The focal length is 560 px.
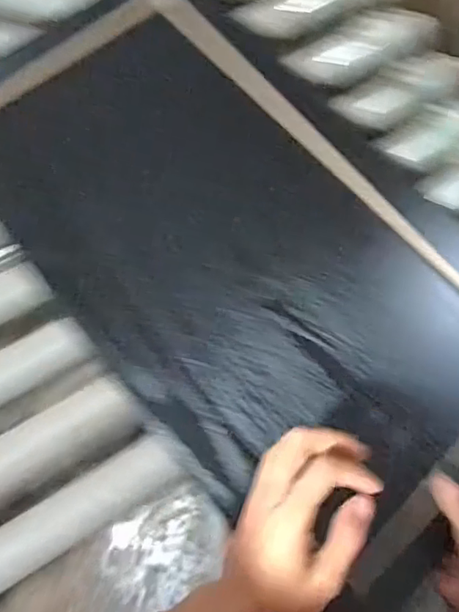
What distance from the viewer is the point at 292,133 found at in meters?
0.653

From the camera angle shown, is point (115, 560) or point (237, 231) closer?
point (237, 231)

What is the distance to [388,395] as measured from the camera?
589 millimetres

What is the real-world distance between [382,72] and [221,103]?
9.14 inches

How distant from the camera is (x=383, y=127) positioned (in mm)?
675

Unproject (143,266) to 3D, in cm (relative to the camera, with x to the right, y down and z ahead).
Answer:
(-9.4, -5.1, 65.5)

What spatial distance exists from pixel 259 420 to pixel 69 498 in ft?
0.728

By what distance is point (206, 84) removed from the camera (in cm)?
66.9

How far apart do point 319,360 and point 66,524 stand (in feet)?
1.029

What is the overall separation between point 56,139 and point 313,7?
384 mm

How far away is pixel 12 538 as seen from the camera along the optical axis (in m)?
0.634

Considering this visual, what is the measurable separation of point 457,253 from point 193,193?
0.317 meters

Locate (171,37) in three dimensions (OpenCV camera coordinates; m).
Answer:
(-0.072, -0.342, 0.682)

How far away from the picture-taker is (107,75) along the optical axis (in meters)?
0.685

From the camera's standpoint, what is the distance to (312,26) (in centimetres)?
72.0

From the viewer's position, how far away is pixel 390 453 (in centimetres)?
57.3

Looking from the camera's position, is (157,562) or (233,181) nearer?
(233,181)

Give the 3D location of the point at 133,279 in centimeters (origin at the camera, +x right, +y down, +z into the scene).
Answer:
(-10.4, -3.6, 65.2)

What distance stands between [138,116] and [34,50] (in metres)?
0.169

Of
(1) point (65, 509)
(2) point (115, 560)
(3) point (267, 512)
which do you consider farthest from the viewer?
(2) point (115, 560)

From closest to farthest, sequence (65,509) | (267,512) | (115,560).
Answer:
(267,512) → (65,509) → (115,560)

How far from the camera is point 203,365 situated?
0.620 meters

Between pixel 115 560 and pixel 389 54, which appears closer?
pixel 389 54
